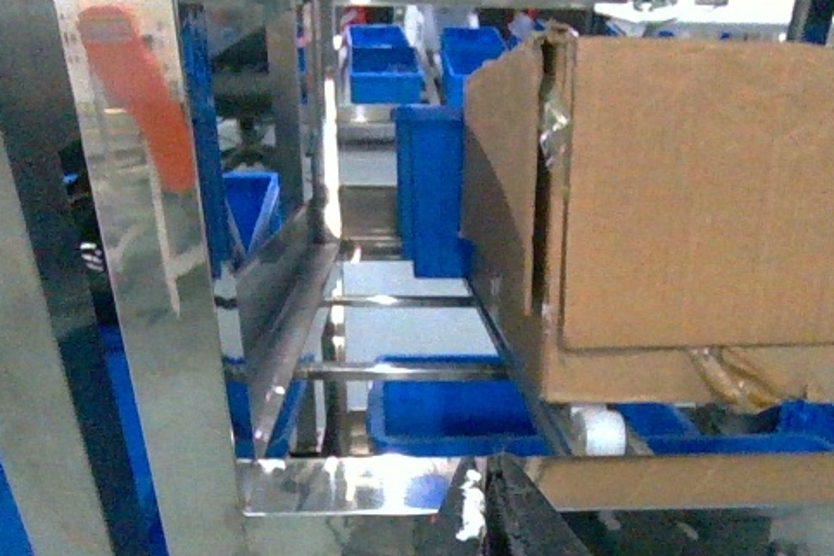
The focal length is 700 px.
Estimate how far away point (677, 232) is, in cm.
34.8
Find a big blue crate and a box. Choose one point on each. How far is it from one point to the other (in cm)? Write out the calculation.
Big blue crate: at (427, 128), depth ~ 74.6 cm
Box: at (734, 213), depth ~ 34.6 cm
Difference in the image plane ~ 21.6 cm
Depth difference = 74.6 - 34.6 = 40.0 cm
Distance = sqrt(difference in the image plane**2 + depth difference**2) = sqrt(21.6**2 + 40.0**2) = 45.5 cm
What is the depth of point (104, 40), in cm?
22.1
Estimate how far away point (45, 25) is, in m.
0.23
